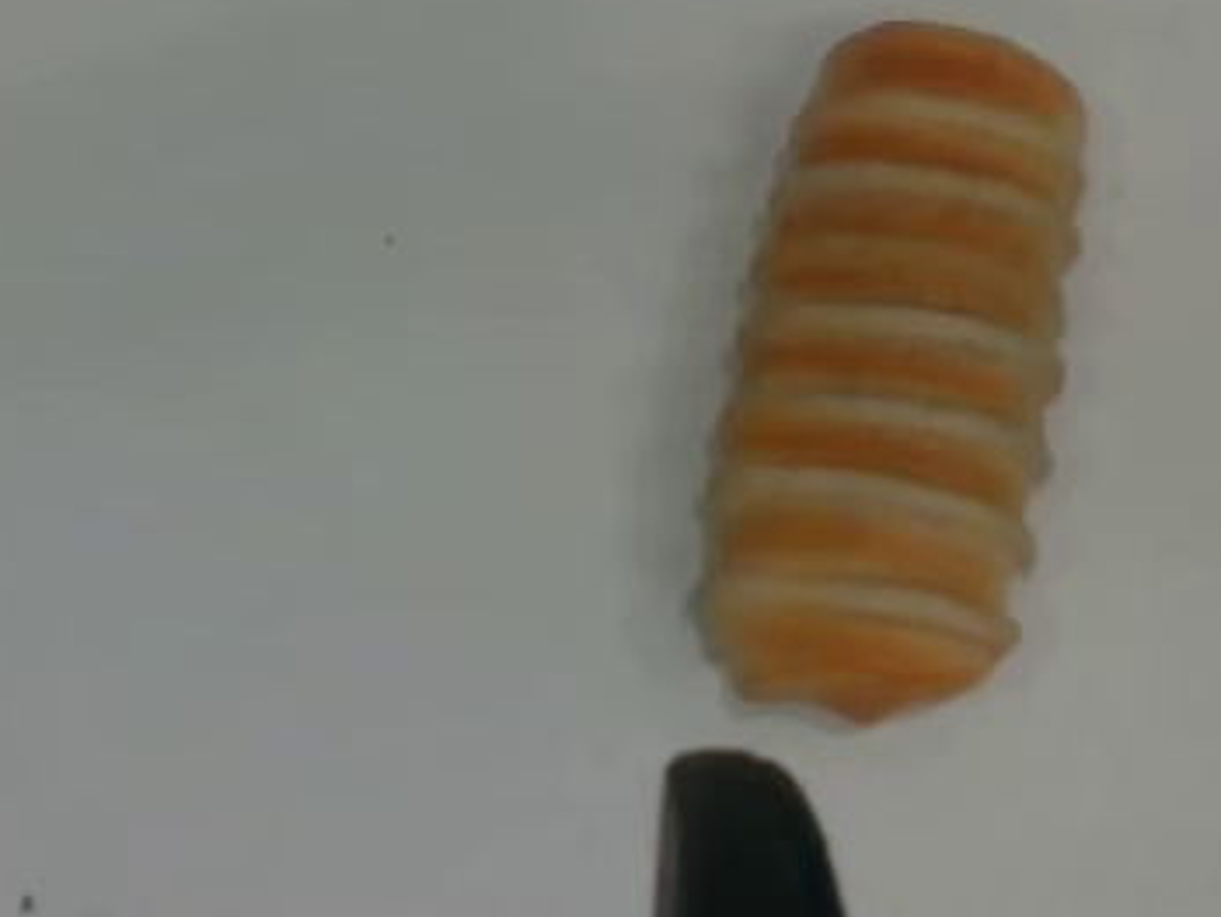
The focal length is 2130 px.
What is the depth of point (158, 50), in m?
0.510
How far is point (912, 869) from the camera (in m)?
0.431
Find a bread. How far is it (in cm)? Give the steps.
Pixel: (898, 364)
Opposite edges: (837, 717), (952, 29)
Span in pixels = sqrt((952 - 837)^2 + (717 - 29)^2) = 698 px
Physical span ≈ 14.7 cm
Distance from the camera = focal length * physical span / span in pixels = 2130 * 14.7 / 698 = 44.9 cm
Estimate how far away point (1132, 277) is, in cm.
46.8
